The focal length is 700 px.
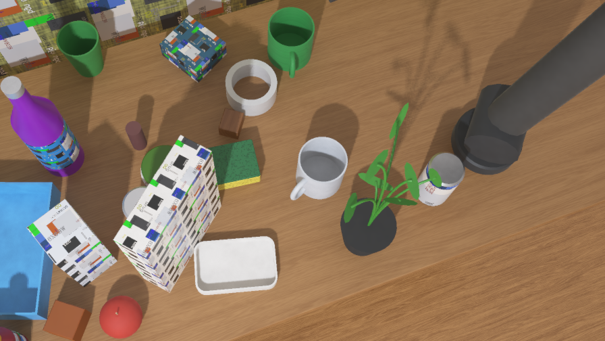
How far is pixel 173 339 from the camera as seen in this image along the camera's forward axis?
1216 millimetres

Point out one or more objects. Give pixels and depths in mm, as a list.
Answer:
- bottle (43, 130): 1127 mm
- cylinder (136, 135): 1267 mm
- mug (292, 34): 1433 mm
- cup (81, 43): 1358 mm

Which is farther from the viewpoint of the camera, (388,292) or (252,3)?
(388,292)

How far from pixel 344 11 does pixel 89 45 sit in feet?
1.72

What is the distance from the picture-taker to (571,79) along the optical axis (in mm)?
1022

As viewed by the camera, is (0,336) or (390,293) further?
(390,293)

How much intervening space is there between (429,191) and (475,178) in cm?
13.8

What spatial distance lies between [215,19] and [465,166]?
58.9 centimetres

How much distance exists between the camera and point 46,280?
3.966 feet

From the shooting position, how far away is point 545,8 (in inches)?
58.90

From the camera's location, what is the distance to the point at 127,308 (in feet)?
3.83

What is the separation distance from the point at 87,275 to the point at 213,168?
0.31 meters

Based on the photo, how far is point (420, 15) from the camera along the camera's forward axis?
1471 mm

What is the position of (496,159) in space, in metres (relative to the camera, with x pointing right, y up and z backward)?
(0.361, 0.021, -1.296)

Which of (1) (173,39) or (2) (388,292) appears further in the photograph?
(2) (388,292)

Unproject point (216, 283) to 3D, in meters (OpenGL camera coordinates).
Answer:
(-0.155, -0.202, -1.251)

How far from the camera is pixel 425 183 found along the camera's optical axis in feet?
4.14

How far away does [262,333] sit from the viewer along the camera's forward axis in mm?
1981
